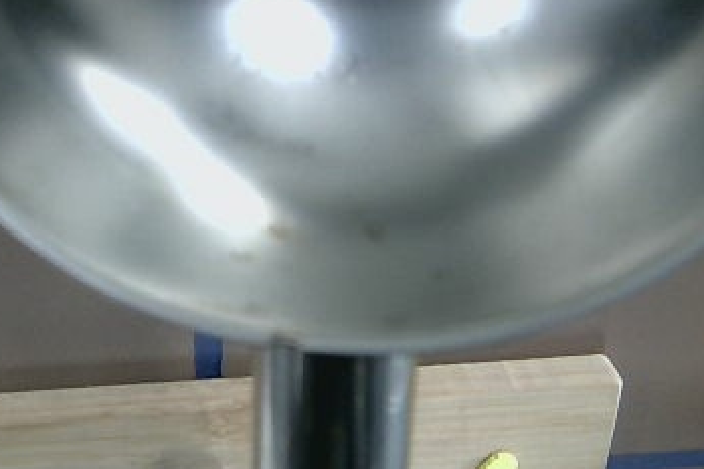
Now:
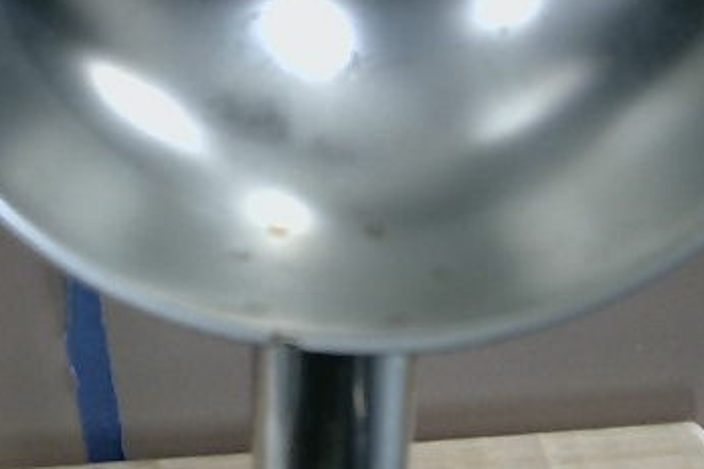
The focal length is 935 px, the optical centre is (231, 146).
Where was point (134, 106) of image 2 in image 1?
moved
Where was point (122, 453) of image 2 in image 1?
[219, 370]
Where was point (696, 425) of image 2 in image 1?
[604, 356]
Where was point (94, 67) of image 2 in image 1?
moved
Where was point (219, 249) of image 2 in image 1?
moved
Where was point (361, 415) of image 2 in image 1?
moved
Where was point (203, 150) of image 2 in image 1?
moved
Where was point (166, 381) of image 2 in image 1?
hidden
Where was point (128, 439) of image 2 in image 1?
[226, 362]
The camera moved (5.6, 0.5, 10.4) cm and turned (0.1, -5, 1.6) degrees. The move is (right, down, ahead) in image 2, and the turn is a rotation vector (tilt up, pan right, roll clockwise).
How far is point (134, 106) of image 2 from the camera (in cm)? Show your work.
Same point in image 1: it moved, so can't triangulate
Depth by eye ≈ 11.8 cm
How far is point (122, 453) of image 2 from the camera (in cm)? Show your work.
Same point in image 1: (219, 370)
Lens distortion: small
Corrected for the turn = (219, 370) rotated by (-0.1, 5, -1.6) degrees = (307, 372)
Parallax in x = 307 − 122 = 185 px
Pixels from centre = 307 − 231 = 76 px
Depth = (focal length × move right − pixels from centre × move ahead) / parallax = (935 × 5.6 − 76 × 10.4) / 185 = (5236 − 790.4) / 185 = 4445.6 / 185 = 24.0 cm
